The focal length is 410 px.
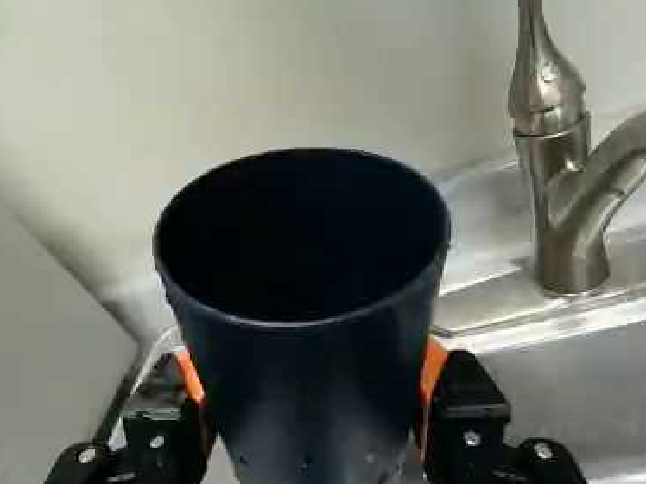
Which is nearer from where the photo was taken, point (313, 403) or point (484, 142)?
point (313, 403)

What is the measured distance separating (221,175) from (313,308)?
0.055 metres

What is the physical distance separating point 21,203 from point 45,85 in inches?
5.83

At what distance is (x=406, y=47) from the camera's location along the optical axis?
1.213 feet

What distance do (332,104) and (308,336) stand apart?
1.165 feet

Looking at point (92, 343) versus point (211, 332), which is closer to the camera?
point (211, 332)

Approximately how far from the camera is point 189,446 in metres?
0.125

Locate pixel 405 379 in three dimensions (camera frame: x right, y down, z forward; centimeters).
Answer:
(1.9, 3.3, 9.7)

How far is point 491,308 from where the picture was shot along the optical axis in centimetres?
38.0

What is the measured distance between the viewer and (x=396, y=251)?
0.394ft

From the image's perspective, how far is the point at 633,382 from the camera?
357 millimetres

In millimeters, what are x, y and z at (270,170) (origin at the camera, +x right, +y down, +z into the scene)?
(-15, -21, 120)

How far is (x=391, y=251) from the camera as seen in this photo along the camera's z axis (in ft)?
0.398

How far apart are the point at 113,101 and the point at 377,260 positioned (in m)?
0.384

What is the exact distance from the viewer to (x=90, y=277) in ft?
1.708

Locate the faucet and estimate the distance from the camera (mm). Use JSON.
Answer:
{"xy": [569, 215], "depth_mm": 292}

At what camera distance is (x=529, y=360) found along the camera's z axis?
35.8 cm

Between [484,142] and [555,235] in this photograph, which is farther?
[484,142]
